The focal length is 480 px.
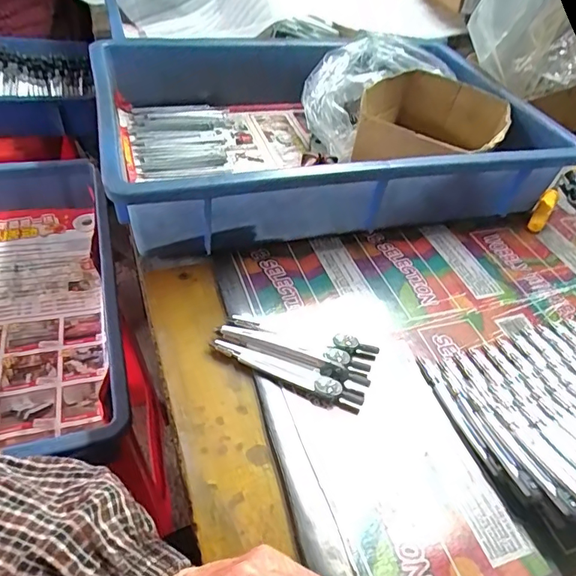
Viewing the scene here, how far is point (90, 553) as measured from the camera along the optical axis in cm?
21.1

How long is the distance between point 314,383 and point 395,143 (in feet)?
0.83

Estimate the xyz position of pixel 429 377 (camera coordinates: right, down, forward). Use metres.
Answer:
(0.101, 0.064, 0.341)

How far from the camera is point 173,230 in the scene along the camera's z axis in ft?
1.22

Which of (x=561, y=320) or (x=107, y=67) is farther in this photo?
(x=107, y=67)

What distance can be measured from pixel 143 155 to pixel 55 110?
14.65 inches

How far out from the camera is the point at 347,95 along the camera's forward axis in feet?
1.77

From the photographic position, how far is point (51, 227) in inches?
25.89

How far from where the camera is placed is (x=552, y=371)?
1.108 feet

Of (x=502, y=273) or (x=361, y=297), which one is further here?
(x=502, y=273)

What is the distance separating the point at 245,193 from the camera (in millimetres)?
360

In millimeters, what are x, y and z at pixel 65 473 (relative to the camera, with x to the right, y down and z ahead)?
(-125, 104, 263)

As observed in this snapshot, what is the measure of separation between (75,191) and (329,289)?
1.490 ft

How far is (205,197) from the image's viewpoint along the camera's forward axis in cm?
35.1

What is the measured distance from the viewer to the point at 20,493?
24.1 centimetres

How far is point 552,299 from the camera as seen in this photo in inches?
16.36

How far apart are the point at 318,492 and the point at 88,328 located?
370 millimetres

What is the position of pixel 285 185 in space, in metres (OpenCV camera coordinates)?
(-0.002, -0.078, 0.369)

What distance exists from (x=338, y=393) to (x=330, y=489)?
0.06 meters

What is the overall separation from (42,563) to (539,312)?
15.17 inches

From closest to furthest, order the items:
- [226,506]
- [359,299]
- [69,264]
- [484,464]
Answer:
[226,506]
[484,464]
[359,299]
[69,264]

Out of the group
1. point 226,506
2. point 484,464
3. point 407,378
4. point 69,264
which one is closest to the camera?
point 226,506

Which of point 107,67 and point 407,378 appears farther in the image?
point 107,67
